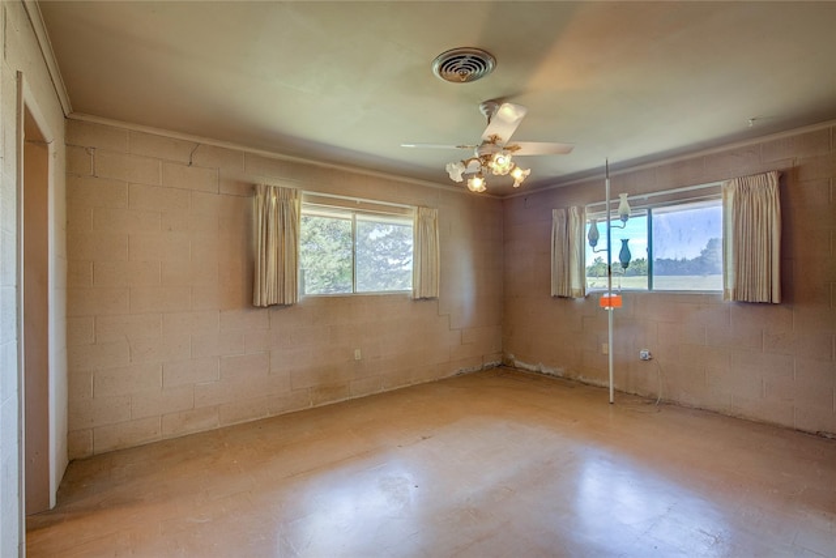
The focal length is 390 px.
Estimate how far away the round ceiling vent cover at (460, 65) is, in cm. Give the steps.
Opposite edges: (431, 64), (496, 64)
Actual size ~ 36.2 cm
Size in pixels = 496 - 431 = 65 px
Distance = focal length * actual size / size in pixels = 390 * 36.2 / 65 = 217.2 cm
